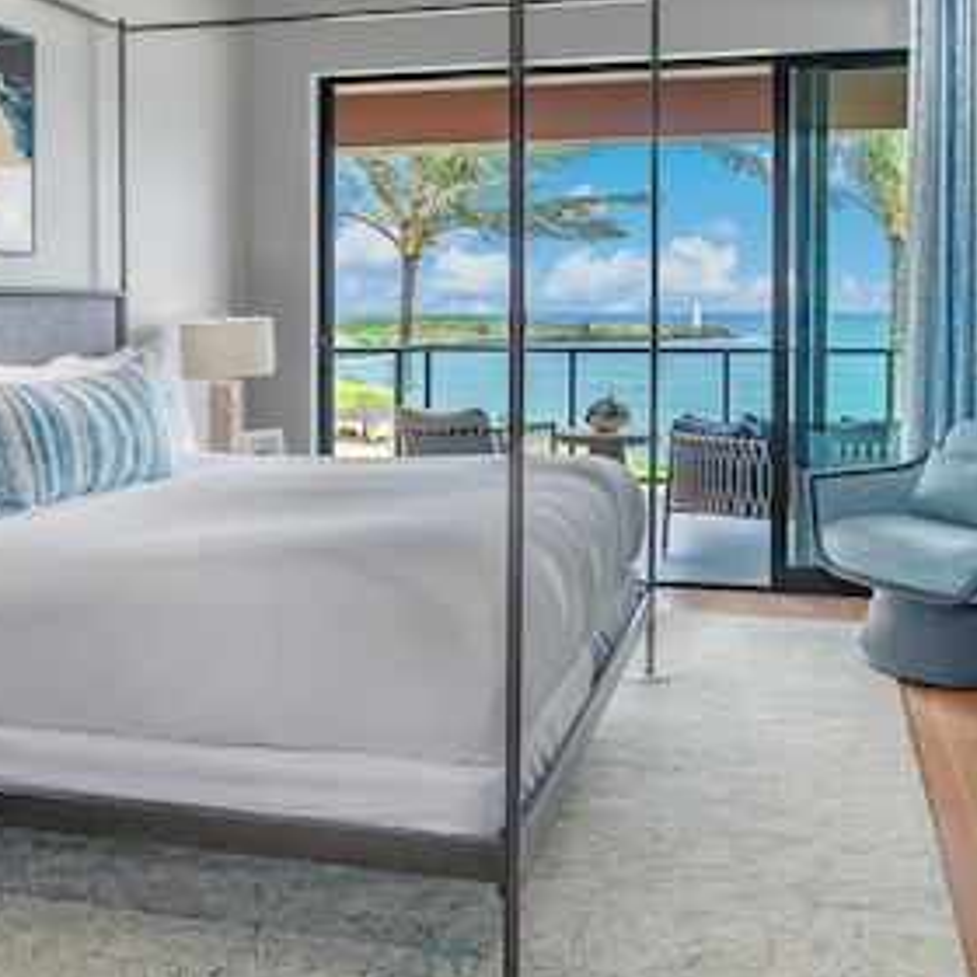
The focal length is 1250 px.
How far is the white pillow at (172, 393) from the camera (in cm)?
437.5
